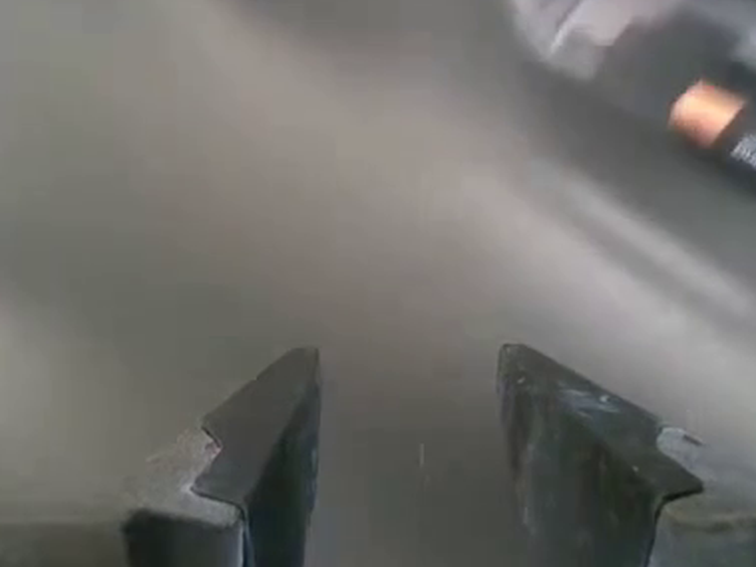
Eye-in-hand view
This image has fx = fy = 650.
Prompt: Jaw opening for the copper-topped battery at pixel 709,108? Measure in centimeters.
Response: 1.4 centimetres

